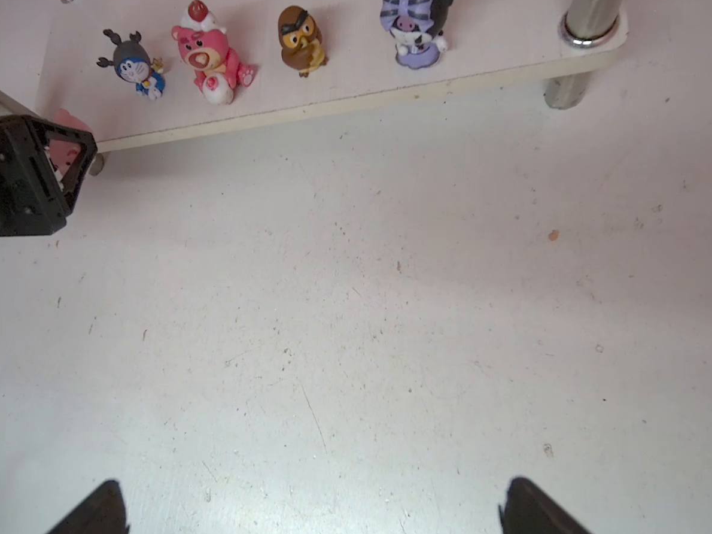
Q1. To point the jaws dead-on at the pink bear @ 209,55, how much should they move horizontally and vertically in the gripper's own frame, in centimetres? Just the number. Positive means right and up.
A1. [-7.8, 8.9]

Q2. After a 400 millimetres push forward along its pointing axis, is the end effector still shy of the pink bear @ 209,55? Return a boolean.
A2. False

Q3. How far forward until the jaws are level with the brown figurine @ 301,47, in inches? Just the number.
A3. 10.3

